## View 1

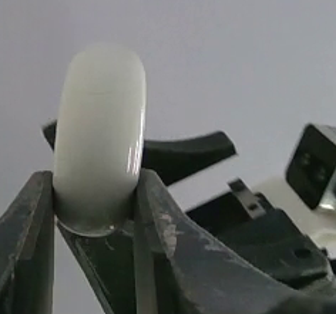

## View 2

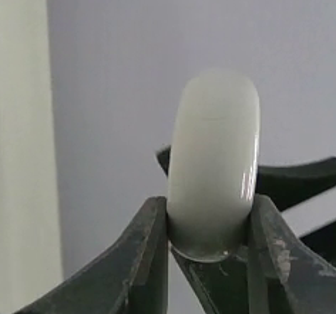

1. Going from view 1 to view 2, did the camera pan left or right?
left
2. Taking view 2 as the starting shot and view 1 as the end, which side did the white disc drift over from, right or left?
right
